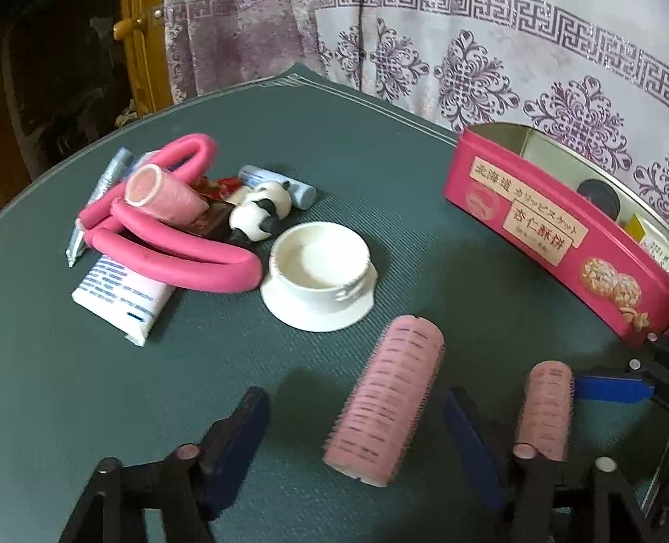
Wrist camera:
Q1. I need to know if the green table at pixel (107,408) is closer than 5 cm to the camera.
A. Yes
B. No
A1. B. No

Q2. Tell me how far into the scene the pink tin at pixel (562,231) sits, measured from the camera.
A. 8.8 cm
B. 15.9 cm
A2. B. 15.9 cm

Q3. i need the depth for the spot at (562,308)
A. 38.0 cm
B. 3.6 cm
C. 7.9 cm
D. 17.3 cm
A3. D. 17.3 cm

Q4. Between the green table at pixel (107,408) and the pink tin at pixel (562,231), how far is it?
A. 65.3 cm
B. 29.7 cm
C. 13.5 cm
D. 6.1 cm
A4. B. 29.7 cm

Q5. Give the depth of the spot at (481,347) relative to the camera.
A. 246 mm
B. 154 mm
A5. B. 154 mm

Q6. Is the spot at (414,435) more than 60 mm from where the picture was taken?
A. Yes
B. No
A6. A. Yes

